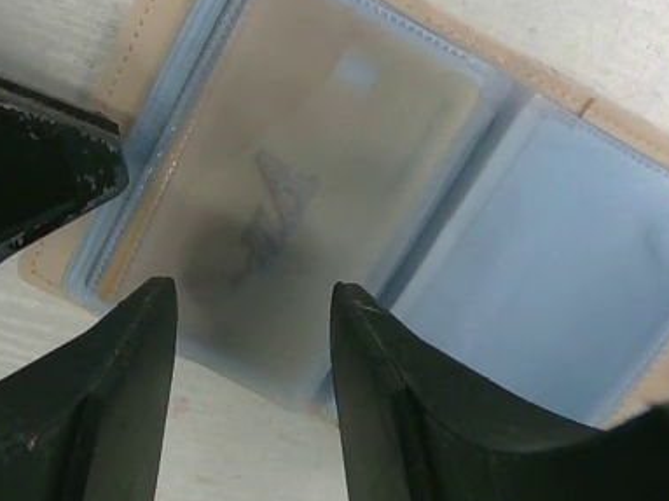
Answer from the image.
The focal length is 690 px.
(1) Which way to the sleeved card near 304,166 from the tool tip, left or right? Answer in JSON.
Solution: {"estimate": "right"}
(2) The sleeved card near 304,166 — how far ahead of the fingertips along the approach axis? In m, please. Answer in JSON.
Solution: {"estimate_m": 0.029}
